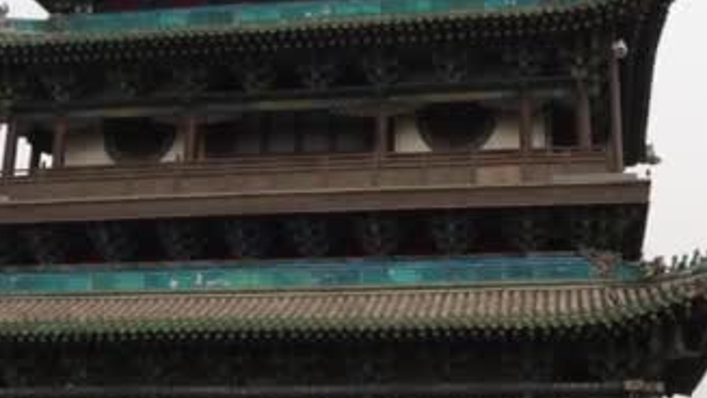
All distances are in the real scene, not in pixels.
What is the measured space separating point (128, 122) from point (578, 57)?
10.2 m

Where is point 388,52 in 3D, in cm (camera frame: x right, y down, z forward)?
(73, -306, 2310)

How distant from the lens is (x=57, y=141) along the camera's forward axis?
24.8 metres

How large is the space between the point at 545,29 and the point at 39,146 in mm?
12482

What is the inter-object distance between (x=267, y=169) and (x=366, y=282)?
3376mm

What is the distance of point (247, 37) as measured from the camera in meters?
22.9

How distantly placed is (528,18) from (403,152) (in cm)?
393

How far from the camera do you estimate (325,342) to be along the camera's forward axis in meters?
19.4

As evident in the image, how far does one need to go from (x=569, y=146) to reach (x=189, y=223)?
840cm

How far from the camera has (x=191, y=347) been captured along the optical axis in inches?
795

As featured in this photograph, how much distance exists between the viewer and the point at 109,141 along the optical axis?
25.3m

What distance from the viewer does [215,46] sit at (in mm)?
23278

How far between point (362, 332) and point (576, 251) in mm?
4954

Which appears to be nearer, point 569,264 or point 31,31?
point 569,264

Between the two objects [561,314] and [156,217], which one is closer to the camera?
[561,314]

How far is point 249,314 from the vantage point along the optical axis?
65.0ft

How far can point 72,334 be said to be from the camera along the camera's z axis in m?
19.8

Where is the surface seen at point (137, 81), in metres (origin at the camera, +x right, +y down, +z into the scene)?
(-4.74, -2.59, 24.52)

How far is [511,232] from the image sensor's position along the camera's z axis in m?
21.5

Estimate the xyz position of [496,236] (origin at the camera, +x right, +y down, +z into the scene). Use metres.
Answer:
(2.86, 0.76, 21.95)

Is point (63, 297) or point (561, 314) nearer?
point (561, 314)
